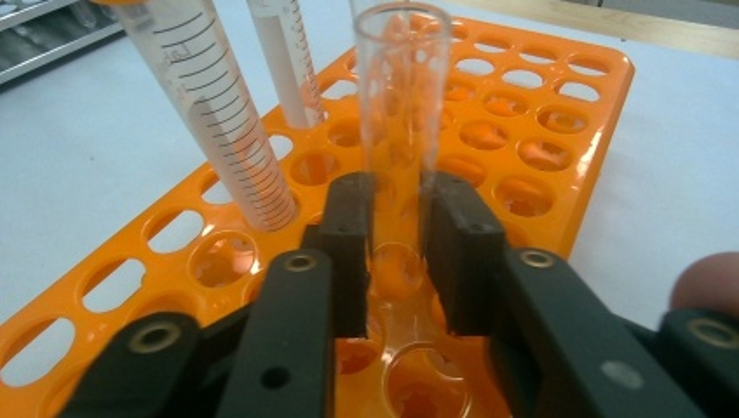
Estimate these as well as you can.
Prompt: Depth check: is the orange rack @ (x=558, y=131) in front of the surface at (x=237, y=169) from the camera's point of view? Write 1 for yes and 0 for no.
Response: 0

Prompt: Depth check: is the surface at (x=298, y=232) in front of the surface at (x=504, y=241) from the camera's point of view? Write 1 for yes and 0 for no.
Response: 0

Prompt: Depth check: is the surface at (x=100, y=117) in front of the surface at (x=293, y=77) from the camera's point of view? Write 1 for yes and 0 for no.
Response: 0

